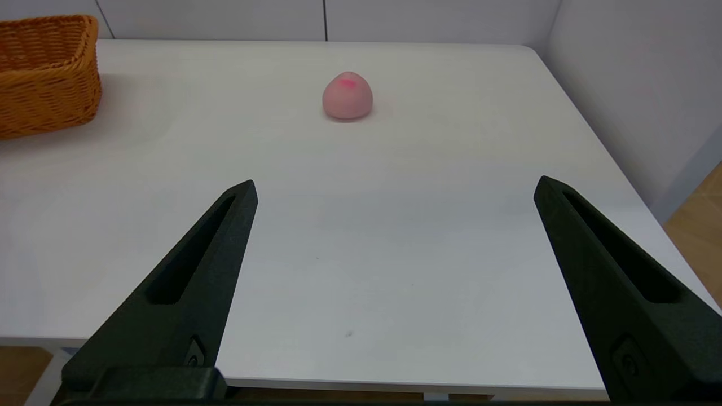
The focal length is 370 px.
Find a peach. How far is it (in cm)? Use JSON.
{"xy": [347, 96], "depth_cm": 45.2}
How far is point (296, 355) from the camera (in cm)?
25.3
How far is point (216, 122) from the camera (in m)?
0.47
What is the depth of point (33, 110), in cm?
44.8
